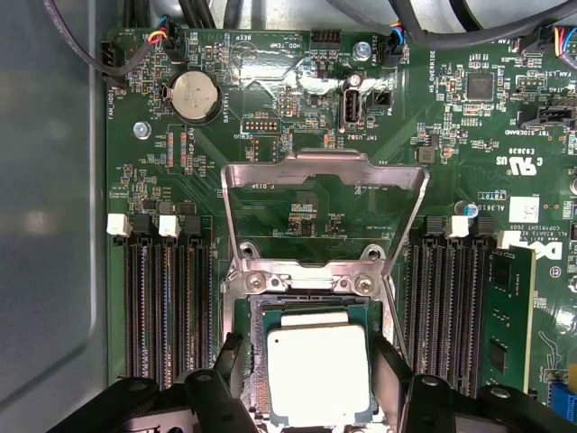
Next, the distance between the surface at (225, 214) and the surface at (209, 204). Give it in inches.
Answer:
Just about 0.3in.
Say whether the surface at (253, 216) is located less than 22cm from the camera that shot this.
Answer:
Yes
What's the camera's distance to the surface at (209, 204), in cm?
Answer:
Its depth is about 15.8cm.
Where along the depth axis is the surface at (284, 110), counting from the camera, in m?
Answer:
Its depth is about 0.155m.
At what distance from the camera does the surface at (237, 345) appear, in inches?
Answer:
I'd estimate 5.5in.
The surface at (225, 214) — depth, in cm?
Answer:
Maybe 15.8cm.
